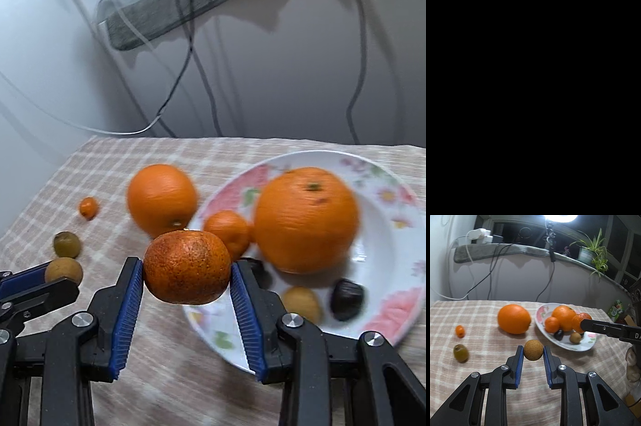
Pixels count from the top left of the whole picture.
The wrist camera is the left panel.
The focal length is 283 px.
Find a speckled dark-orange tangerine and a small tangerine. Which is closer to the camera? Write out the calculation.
Speckled dark-orange tangerine: pixel (188, 267), depth ≈ 10.7 cm
Small tangerine: pixel (227, 230), depth ≈ 18.3 cm
Comparison: 10.7 < 18.3
Answer: speckled dark-orange tangerine
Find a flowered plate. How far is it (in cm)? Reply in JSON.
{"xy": [406, 239], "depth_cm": 14.1}
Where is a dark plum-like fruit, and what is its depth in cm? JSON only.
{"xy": [346, 297], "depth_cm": 13.8}
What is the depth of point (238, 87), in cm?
45.9
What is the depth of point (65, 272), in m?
0.170
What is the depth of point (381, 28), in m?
0.247
